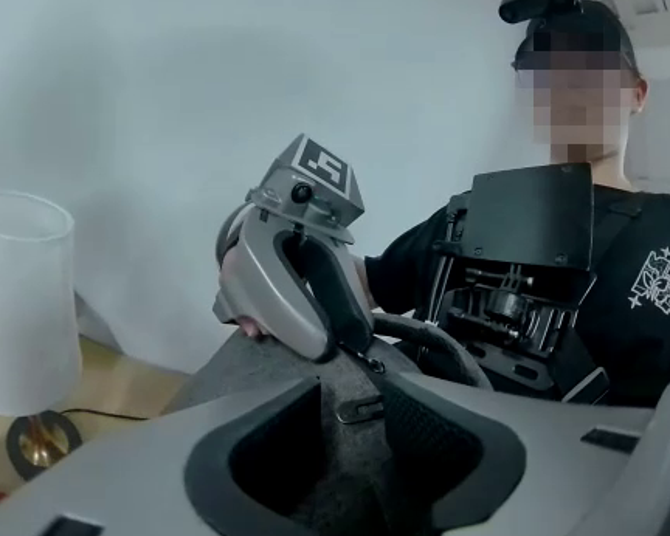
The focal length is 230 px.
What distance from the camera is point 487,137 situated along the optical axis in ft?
1.94

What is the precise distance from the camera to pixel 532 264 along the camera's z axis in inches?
4.92

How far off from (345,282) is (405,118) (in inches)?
21.81

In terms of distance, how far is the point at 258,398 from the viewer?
0.281 ft

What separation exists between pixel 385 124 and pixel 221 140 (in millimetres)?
377

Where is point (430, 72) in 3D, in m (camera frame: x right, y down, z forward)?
(0.253, -0.540, 0.491)

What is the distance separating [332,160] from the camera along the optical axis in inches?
8.68

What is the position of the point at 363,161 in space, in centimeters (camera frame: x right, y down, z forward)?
(6.6, -25.3, 52.2)

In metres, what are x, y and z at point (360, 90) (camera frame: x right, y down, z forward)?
(0.054, -0.418, 0.466)

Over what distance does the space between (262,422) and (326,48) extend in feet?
2.11

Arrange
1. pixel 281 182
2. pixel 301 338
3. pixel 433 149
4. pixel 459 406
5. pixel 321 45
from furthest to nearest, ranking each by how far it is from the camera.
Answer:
1. pixel 433 149
2. pixel 321 45
3. pixel 281 182
4. pixel 301 338
5. pixel 459 406

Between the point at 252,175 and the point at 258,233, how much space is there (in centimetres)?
35.7

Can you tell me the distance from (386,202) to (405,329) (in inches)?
18.58

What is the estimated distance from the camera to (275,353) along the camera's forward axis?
13.9 cm

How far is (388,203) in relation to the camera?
564 millimetres

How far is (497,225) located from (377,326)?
0.386 feet

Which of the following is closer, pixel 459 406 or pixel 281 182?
pixel 459 406

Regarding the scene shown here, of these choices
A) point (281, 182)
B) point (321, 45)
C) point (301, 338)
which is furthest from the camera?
point (321, 45)

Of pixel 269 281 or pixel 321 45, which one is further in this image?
pixel 321 45

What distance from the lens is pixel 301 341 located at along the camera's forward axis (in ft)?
0.43

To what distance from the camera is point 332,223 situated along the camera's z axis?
0.697 ft

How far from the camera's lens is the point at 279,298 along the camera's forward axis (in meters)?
0.13

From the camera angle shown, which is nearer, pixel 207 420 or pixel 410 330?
pixel 207 420
